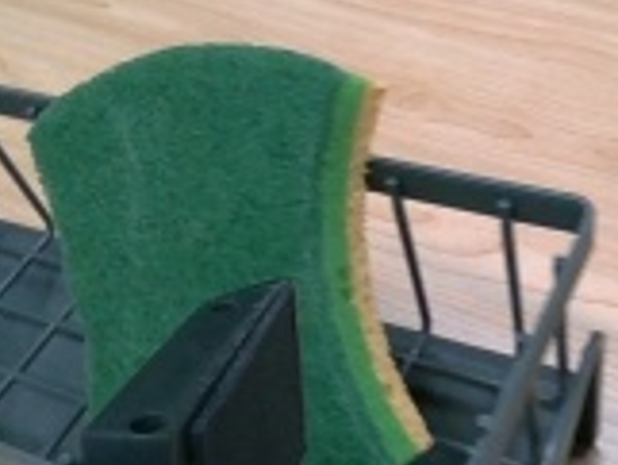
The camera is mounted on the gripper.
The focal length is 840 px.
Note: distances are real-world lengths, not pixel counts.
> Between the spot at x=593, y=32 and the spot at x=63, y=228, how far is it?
271 millimetres
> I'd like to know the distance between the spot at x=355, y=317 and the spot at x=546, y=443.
70 millimetres
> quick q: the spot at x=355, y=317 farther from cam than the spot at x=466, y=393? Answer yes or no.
no
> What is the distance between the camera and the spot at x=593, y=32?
376 millimetres
